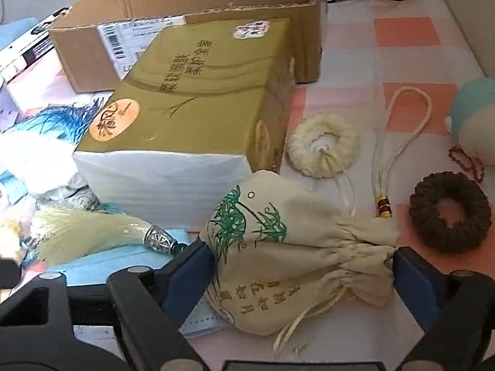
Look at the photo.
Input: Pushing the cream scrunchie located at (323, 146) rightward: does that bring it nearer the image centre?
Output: no
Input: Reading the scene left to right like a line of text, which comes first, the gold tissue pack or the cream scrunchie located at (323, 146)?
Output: the gold tissue pack
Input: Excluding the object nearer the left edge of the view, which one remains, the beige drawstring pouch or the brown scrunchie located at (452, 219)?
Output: the brown scrunchie
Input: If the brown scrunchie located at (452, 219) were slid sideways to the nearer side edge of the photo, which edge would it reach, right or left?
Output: right
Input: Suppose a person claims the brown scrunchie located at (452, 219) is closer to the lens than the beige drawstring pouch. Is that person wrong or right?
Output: wrong
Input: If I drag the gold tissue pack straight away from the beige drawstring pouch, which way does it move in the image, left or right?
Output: left
